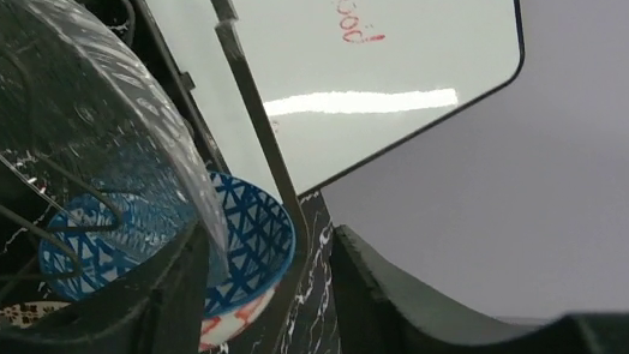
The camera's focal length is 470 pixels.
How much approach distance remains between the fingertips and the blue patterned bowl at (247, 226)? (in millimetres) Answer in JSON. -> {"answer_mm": 50}
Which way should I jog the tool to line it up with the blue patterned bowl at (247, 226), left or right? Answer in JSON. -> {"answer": "left"}
